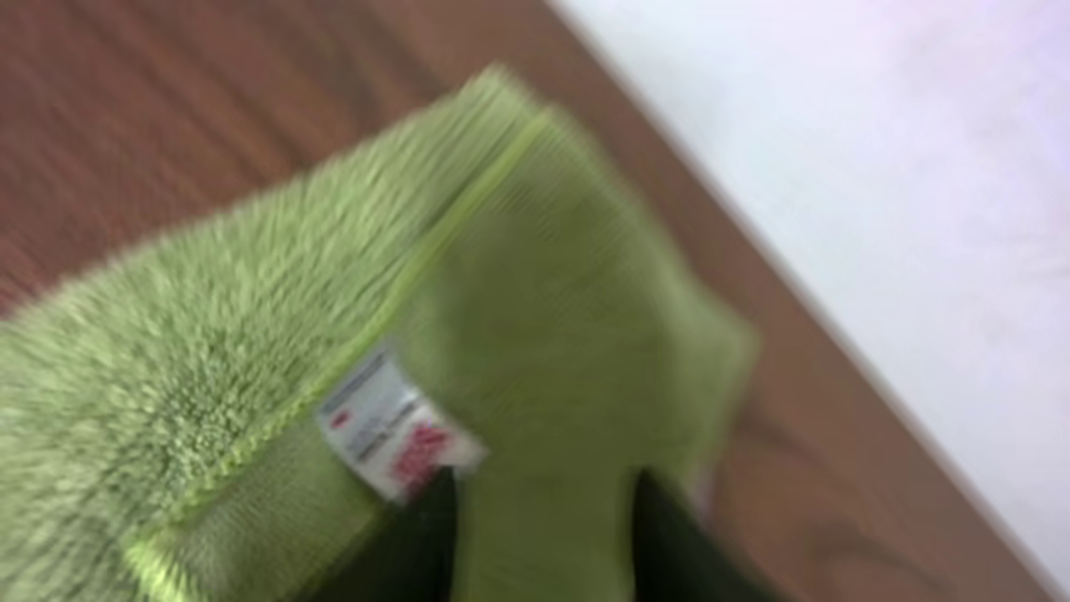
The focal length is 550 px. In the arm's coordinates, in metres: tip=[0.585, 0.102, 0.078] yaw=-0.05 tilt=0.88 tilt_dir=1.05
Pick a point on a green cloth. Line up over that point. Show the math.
Green cloth: pixel (465, 241)
Going straight down, the gripper lands at: (403, 483)
Gap right in the picture: about 0.015 m
Gap up in the picture: about 0.083 m
Picture right, in the arm's axes = (cos(yaw), sin(yaw)) = (cos(-0.05), sin(-0.05)) = (0.999, -0.050)
Picture up, in the arm's axes = (-sin(yaw), cos(yaw)) = (0.050, 0.999)
Move = gap right * picture right + gap up * picture up = 0.015 * (0.999, -0.050) + 0.083 * (0.050, 0.999) = (0.019, 0.082) m
Target = tip + move = (0.585, 0.102) + (0.019, 0.082) = (0.604, 0.184) m
Distance to move = sqrt(0.019^2 + 0.082^2) = 0.084 m
Lined up to begin with (within 0.02 m)? 0.084 >= 0.02, so no
